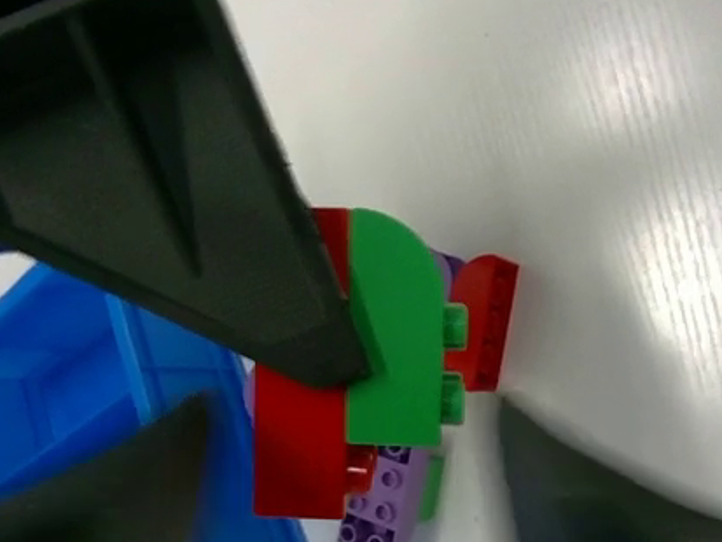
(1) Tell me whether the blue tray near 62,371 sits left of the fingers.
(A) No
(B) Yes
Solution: B
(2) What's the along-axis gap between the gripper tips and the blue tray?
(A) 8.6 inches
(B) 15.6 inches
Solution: A
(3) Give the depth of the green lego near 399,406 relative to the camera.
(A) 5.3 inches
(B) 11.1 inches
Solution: A
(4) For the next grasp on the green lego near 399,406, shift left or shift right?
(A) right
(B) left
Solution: A
